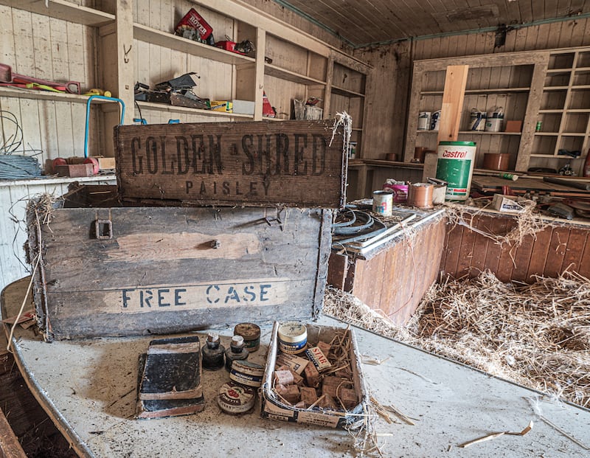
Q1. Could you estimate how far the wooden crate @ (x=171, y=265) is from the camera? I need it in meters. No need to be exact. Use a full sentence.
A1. The depth of the wooden crate @ (x=171, y=265) is 0.96 m.

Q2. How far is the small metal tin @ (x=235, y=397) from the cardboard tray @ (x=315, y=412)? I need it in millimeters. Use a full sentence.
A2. The estimated distance from the cardboard tray @ (x=315, y=412) to the small metal tin @ (x=235, y=397) is 147 mm.

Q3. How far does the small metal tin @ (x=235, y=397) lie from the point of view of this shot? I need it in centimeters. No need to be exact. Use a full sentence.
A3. From the lens, the small metal tin @ (x=235, y=397) is about 79 cm away.

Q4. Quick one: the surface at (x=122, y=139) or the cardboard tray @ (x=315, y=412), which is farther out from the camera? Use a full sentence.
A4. For the cardboard tray @ (x=315, y=412) versus the surface at (x=122, y=139), the deeper object is the surface at (x=122, y=139).

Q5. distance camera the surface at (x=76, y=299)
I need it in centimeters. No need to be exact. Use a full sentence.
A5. The surface at (x=76, y=299) has a depth from the camera of 93 cm.

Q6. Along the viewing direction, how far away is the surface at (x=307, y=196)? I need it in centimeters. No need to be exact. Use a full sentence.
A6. Seen from the camera, the surface at (x=307, y=196) lies at a depth of 91 cm.

